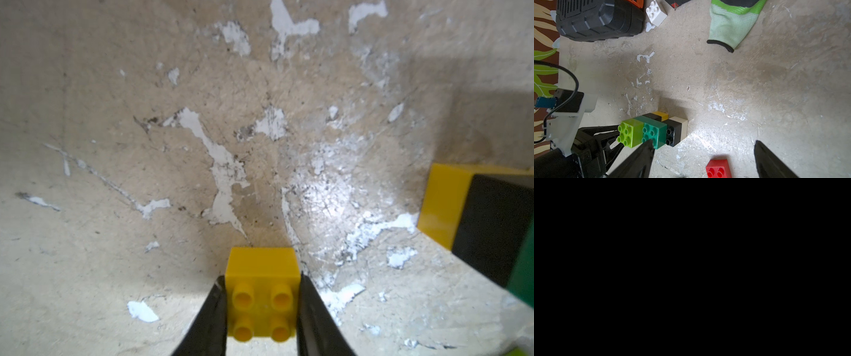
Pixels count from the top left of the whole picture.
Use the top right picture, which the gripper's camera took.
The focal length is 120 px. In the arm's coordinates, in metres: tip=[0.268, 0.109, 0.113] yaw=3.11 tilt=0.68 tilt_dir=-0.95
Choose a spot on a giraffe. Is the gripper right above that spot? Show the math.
Giraffe: at (652, 132)
Where the gripper would land: (730, 118)
Offset right in the picture ≈ -0.103 m
Offset up in the picture ≈ -0.018 m
Picture right, in the arm's axes = (cos(yaw), sin(yaw)) = (cos(3.11), sin(3.11)) = (-1.000, 0.032)
Picture up, in the arm's axes = (-sin(yaw), cos(yaw)) = (-0.032, -1.000)
Move = offset right × picture right + offset up × picture up = -0.103 × (-1.000, 0.032) + (-0.018) × (-0.032, -1.000) = (0.104, 0.015) m
Goal = tip + move = (0.268, 0.109) + (0.104, 0.015) = (0.372, 0.124) m
Length of the move = √(0.104² + 0.015²) = 0.105 m
Lined up (within 0.02 m)? 0.105 ≥ 0.02, so no
